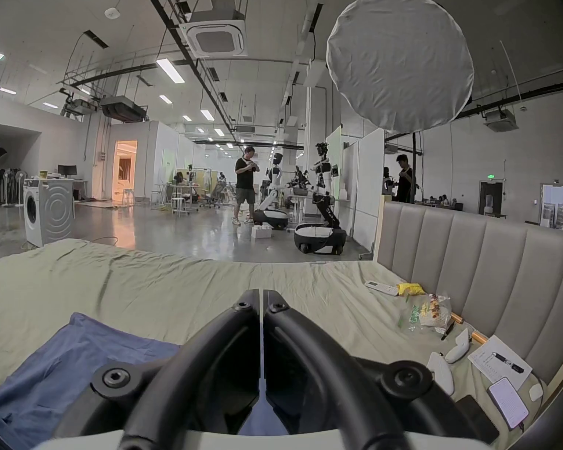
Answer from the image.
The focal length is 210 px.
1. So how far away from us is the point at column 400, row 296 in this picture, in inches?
28.5 in from the camera.
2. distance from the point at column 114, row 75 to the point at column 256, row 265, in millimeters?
Close to 6090 mm.
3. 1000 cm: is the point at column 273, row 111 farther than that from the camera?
No
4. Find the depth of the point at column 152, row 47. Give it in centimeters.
The point at column 152, row 47 sits about 310.8 cm away.
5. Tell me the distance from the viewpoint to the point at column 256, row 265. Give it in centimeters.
102.6 cm or so.
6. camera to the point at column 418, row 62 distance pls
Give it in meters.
Roughly 0.688 m from the viewpoint.
